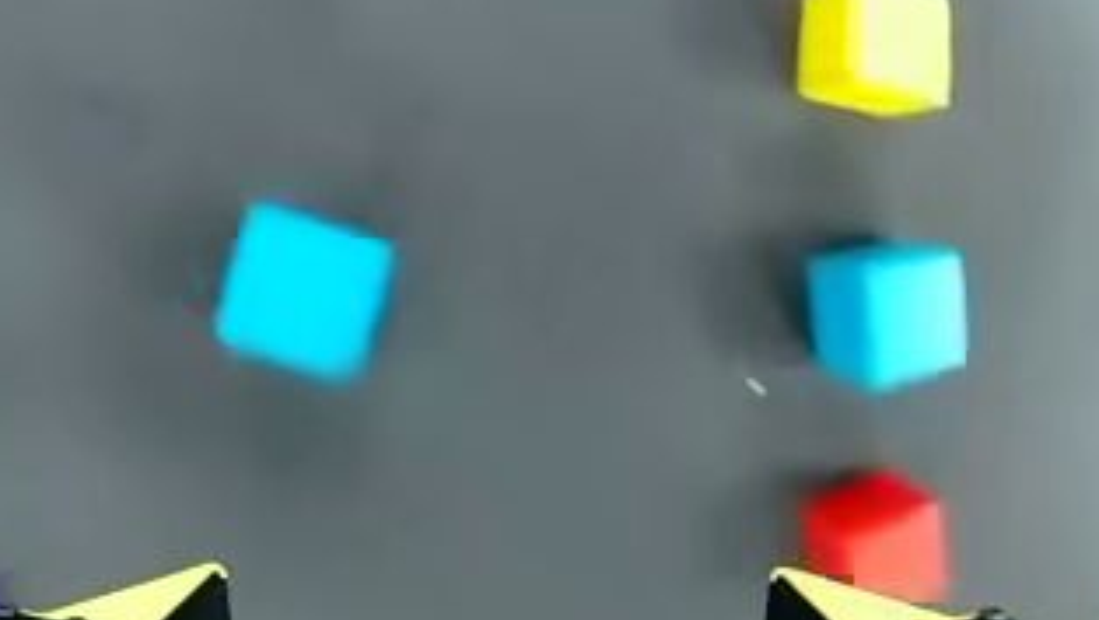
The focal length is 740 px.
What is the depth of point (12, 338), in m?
0.182
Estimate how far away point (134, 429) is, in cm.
18.5
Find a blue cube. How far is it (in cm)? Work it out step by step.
Location: (302, 295)
Edge pixels: (230, 268), (379, 318)
Apparent size = √((379 - 230)² + (318 - 268)²) = 157 px
Real size ≈ 3.5 cm
Distance from the camera = focal length · real size / apparent size = 740 · 3.5 / 157 = 16.5 cm
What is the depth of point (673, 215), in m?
0.185
